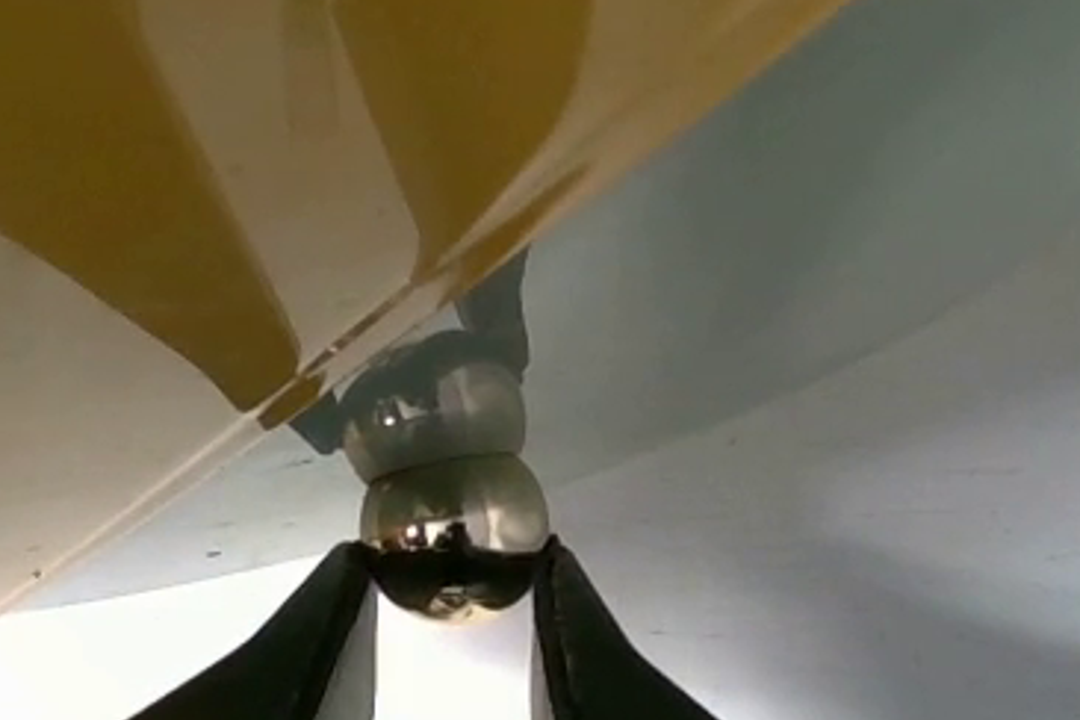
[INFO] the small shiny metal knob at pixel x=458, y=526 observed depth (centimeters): 13
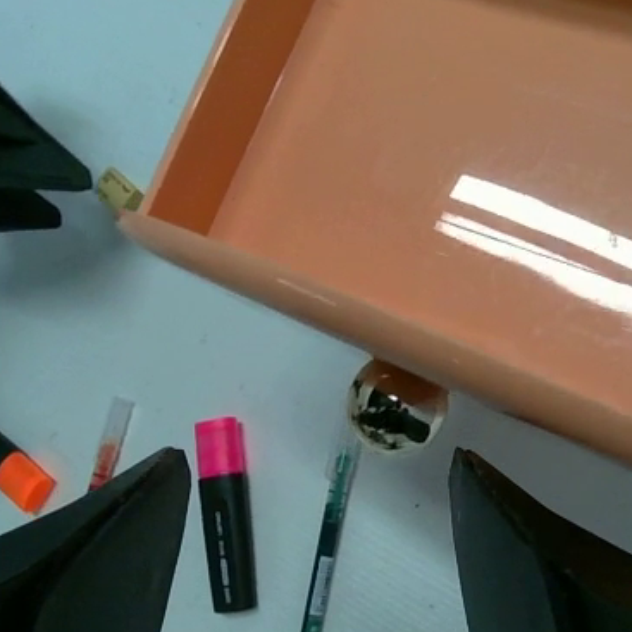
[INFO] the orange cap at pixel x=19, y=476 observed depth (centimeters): 42
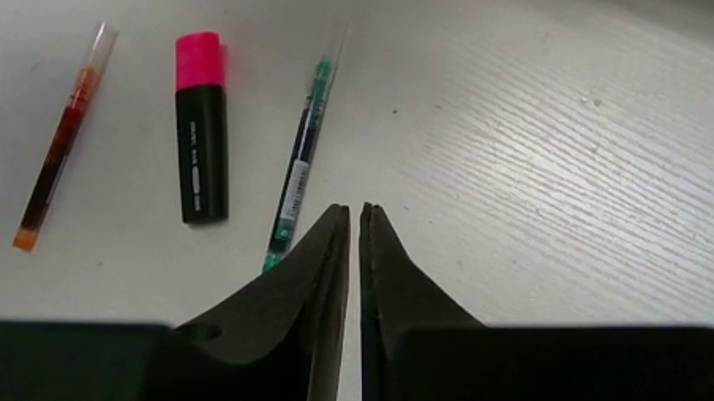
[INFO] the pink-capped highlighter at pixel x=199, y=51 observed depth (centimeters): 34
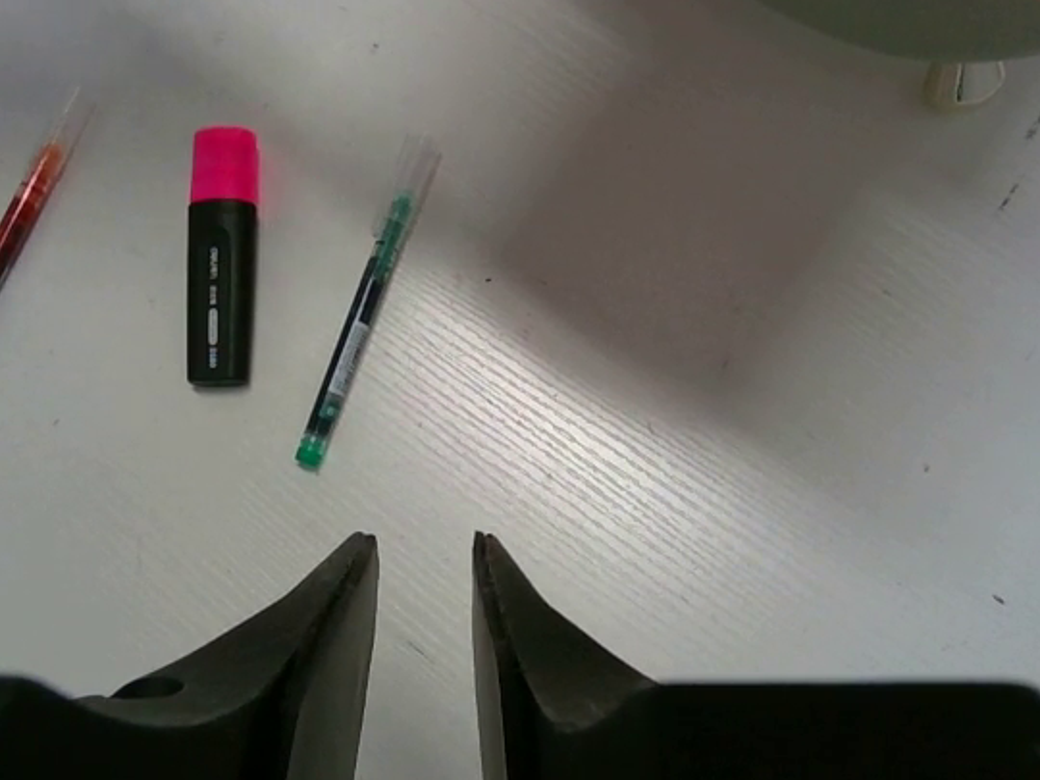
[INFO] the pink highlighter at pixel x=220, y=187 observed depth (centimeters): 30
